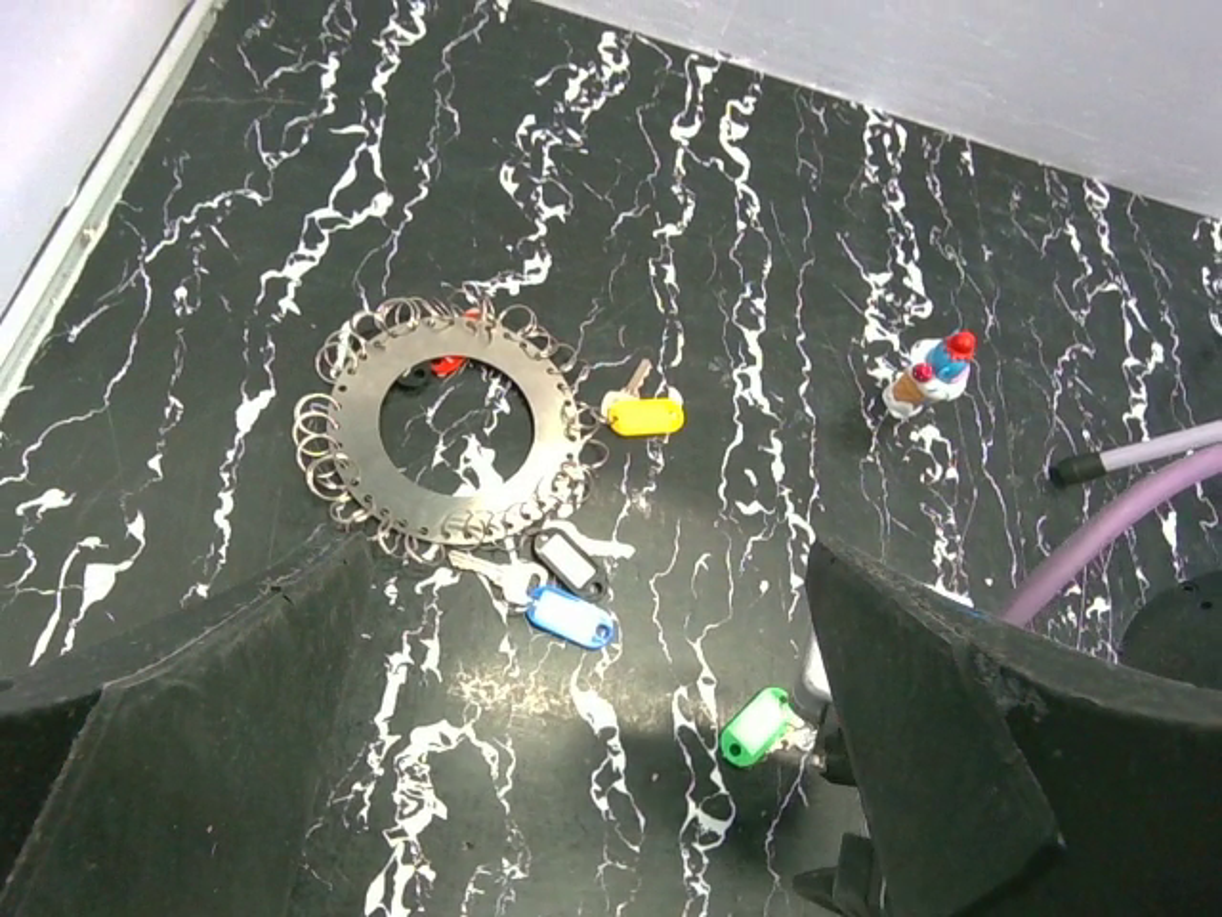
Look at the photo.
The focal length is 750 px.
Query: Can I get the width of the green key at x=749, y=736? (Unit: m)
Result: 0.024m.
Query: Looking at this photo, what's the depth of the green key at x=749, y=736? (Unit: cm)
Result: 38.7cm.
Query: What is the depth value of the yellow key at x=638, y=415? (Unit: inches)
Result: 17.5in.
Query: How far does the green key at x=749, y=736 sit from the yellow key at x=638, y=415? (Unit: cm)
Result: 18.8cm.
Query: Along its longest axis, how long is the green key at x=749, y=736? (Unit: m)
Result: 0.047m.
